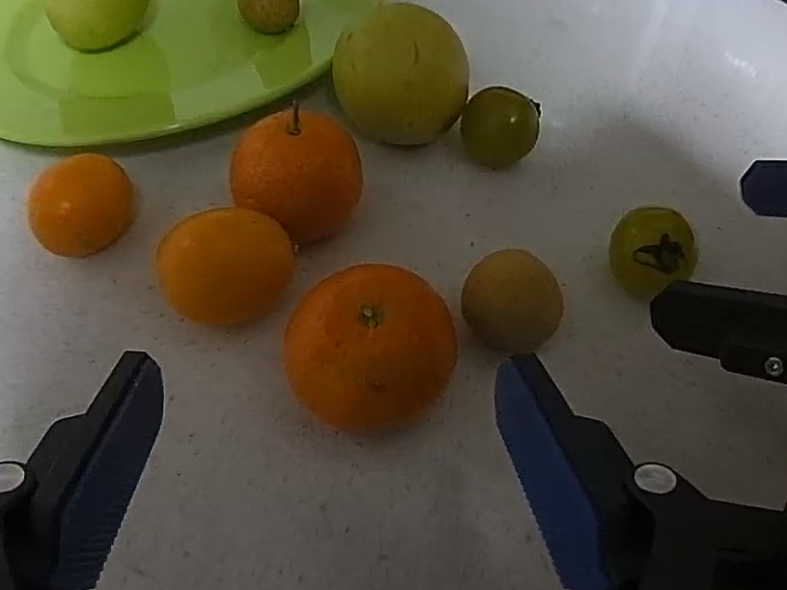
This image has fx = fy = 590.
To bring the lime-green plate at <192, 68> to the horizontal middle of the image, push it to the right.
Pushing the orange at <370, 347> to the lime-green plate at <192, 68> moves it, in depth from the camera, farther
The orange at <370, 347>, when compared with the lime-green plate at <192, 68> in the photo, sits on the right.
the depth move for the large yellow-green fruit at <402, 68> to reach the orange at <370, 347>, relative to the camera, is closer
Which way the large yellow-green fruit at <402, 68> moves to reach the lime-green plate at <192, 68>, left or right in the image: left.
